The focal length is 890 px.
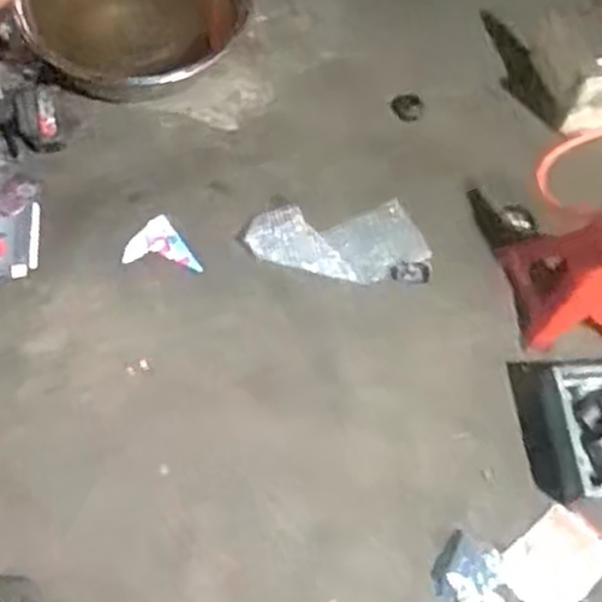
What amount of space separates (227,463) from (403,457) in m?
0.282

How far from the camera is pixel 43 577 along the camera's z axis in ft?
4.380

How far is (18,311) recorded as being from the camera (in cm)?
146.3

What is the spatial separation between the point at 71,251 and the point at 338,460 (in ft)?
1.910

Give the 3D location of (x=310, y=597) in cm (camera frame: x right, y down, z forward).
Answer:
(1.0, 44.6, 139.3)

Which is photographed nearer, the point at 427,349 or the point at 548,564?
the point at 548,564

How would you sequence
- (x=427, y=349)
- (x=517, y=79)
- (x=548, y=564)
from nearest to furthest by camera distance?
1. (x=548, y=564)
2. (x=427, y=349)
3. (x=517, y=79)

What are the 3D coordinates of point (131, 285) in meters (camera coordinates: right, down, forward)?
(-0.300, -0.028, 1.552)

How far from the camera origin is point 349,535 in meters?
1.439

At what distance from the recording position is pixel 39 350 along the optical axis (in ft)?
4.767

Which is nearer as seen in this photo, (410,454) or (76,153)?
(410,454)

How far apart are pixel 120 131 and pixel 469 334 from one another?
2.400 feet

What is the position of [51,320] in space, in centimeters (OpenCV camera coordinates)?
(-42.5, 3.3, 148.2)

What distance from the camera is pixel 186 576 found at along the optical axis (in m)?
1.386

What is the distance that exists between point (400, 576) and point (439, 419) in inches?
9.91

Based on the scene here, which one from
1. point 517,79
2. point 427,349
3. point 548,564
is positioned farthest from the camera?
point 517,79

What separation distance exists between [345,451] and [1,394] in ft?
1.858

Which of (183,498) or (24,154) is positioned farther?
(24,154)

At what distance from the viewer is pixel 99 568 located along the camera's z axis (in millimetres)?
1359

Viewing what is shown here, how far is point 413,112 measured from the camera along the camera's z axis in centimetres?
171.2

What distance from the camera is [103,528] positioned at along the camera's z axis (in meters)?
1.386

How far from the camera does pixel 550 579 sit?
1.380 meters

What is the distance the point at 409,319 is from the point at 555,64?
0.816 m
